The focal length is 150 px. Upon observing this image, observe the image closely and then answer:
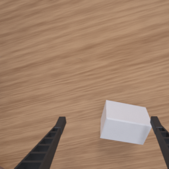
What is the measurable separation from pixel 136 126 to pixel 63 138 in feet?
0.43

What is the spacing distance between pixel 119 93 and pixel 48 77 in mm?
96

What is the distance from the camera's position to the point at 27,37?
0.598ft

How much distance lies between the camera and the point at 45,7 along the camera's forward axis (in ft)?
0.54

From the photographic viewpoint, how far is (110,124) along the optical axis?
0.18 metres

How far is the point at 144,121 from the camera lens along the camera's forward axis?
179 millimetres

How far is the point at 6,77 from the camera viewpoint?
211 millimetres

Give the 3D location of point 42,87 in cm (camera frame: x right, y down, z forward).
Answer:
(-5.5, 0.4, 21.2)

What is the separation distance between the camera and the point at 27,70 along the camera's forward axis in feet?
0.66

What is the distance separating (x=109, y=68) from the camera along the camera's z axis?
0.614 feet

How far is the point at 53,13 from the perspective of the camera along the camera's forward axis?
0.545ft

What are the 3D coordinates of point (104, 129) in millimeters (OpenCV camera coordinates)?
(25, 55, 183)

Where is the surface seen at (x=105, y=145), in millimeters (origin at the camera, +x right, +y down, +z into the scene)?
(36, 104, 253)

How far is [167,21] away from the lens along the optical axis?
15.3cm
